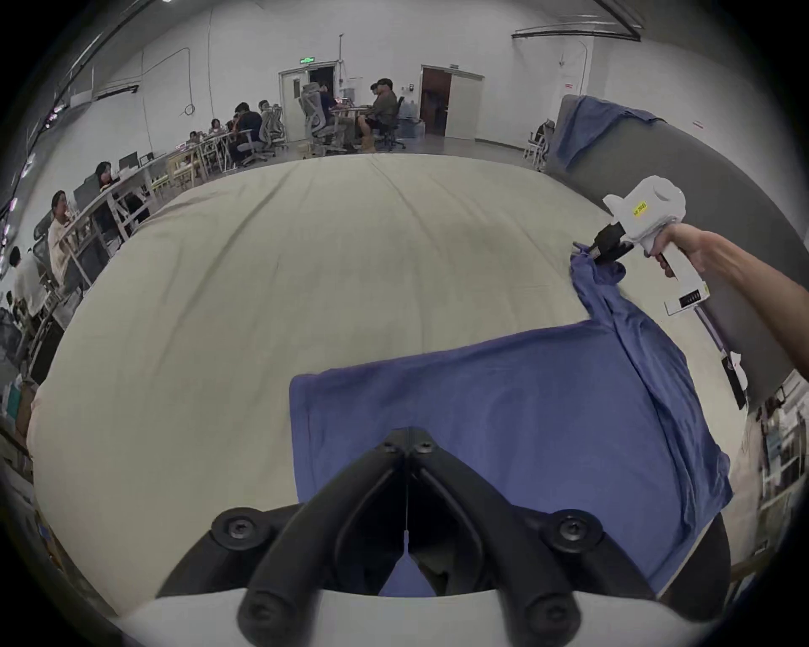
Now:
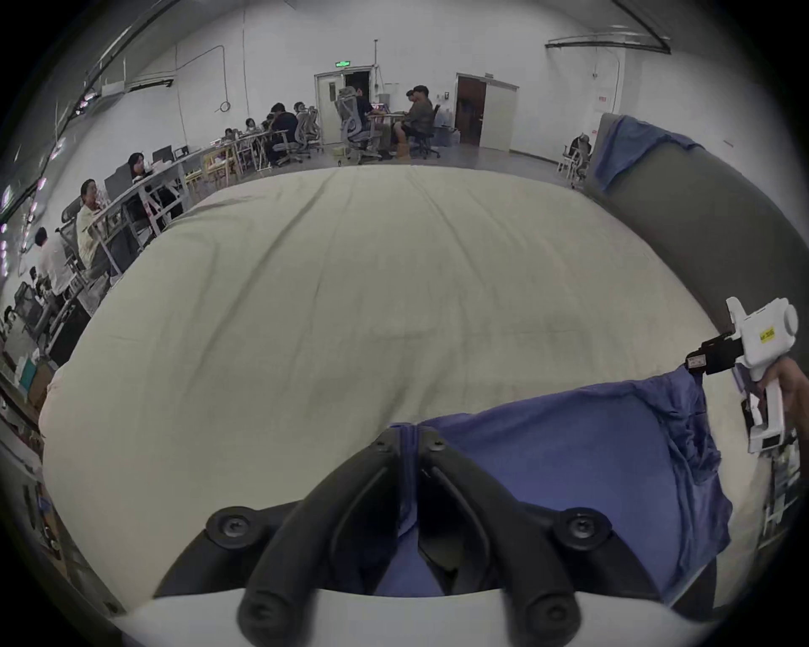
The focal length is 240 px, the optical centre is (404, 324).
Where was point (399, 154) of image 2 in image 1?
[363, 147]
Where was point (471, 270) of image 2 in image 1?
[427, 243]
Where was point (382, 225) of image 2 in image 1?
[340, 208]
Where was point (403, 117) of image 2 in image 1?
[368, 110]
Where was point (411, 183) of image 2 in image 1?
[372, 170]
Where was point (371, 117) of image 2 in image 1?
[335, 112]
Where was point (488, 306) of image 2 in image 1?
[445, 273]
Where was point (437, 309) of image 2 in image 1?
[393, 279]
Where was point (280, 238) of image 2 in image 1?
[242, 229]
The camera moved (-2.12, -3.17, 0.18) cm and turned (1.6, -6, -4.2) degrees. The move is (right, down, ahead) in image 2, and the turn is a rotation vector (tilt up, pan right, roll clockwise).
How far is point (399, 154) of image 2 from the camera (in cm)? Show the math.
In image 1: (363, 147)
Lens distortion: too large to triangulate
Depth ≈ 319.5 cm
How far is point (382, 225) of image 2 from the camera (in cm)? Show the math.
In image 1: (340, 208)
Lens distortion: too large to triangulate
Depth ≈ 47.7 cm
